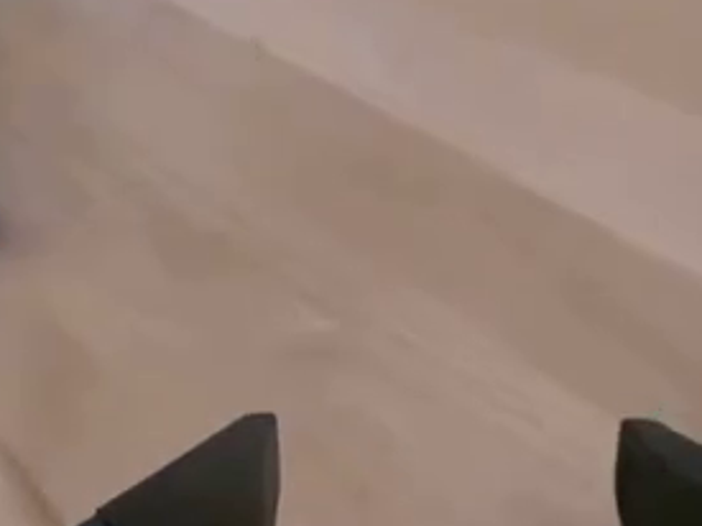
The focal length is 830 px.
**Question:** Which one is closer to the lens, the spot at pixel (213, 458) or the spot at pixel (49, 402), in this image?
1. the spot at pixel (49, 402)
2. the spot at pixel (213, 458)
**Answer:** 2

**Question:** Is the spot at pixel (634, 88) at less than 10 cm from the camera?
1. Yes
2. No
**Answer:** 2

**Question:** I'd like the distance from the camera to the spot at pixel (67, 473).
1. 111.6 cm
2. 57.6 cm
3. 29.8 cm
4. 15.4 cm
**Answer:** 3

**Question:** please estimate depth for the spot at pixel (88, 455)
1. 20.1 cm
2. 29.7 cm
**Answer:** 2

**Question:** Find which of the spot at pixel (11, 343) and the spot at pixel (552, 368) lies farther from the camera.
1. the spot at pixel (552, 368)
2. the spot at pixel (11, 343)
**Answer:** 2

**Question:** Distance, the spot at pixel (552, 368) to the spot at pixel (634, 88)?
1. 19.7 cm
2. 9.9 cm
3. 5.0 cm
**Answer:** 2

